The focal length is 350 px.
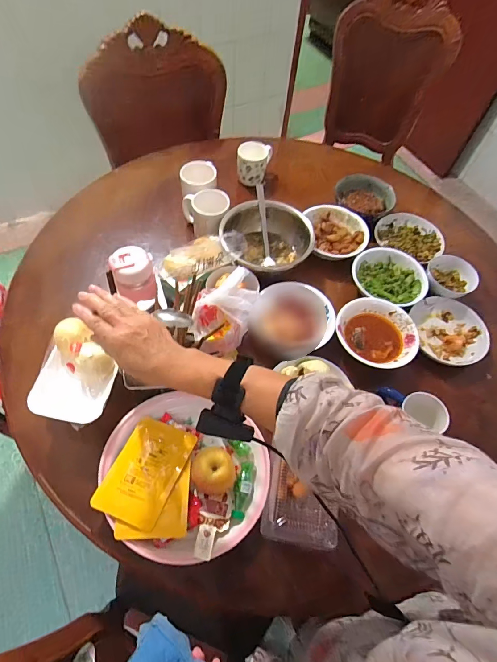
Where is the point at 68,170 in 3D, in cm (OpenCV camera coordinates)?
(-104.1, -90.3, 212.3)

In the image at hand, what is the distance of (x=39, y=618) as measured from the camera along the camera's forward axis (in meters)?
1.048

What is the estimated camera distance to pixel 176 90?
1.269m

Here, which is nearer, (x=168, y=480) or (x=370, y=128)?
(x=168, y=480)

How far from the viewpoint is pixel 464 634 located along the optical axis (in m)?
0.217

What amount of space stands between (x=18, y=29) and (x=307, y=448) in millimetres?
2256

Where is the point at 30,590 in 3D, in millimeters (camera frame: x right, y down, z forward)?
(-766, 913, 1094)

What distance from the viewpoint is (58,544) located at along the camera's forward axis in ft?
3.888

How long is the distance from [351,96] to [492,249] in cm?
113.3

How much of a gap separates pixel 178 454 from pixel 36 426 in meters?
0.288

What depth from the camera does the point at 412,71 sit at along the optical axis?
1558 millimetres

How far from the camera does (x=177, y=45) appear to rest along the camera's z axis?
119.4 centimetres

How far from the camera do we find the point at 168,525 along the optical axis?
531 millimetres

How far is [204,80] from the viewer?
1.264 m

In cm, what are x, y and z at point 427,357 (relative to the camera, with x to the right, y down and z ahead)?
(41.5, 7.1, 84.2)

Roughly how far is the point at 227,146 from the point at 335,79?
83.3 centimetres

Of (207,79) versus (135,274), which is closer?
(135,274)

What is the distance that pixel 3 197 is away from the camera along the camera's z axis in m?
2.060

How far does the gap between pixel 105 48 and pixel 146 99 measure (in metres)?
0.159

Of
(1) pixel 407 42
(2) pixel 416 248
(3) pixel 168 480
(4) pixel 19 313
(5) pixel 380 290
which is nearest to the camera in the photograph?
(3) pixel 168 480

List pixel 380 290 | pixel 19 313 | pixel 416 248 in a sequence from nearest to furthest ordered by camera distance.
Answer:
1. pixel 19 313
2. pixel 380 290
3. pixel 416 248

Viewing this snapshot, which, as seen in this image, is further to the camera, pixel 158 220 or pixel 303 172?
pixel 303 172

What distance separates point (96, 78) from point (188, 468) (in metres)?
1.233
